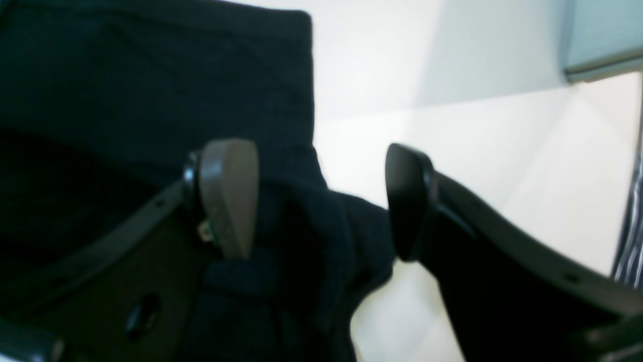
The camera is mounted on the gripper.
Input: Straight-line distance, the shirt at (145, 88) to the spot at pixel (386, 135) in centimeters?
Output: 15.3 centimeters
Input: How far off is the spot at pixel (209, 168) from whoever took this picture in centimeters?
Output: 7.8 centimeters
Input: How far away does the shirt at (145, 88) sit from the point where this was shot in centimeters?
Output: 15.7 centimeters
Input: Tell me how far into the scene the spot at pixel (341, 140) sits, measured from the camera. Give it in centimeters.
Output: 19.2 centimeters
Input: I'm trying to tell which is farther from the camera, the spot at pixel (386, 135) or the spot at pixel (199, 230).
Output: The spot at pixel (386, 135)
